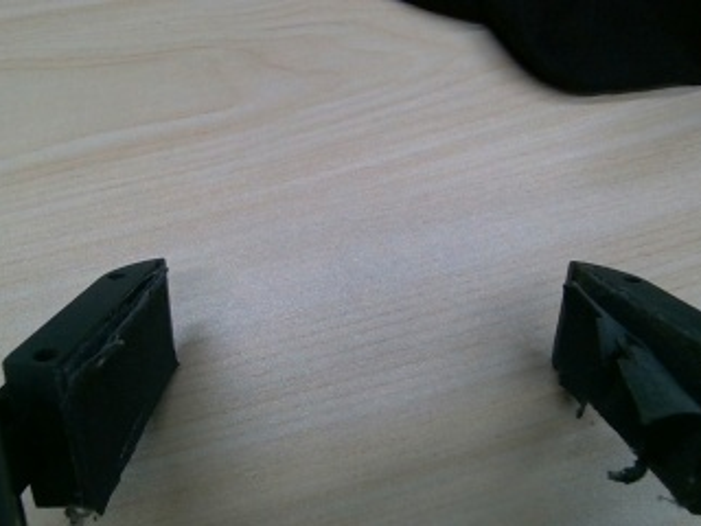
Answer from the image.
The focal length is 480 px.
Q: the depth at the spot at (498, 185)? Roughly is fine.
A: Roughly 13 centimetres
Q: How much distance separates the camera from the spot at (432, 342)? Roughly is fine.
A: Roughly 11 centimetres
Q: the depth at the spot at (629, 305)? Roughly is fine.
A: Roughly 8 centimetres
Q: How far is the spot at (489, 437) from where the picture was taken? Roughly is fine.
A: Roughly 10 centimetres
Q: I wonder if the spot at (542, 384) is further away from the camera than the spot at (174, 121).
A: No
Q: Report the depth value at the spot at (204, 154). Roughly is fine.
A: Roughly 13 centimetres
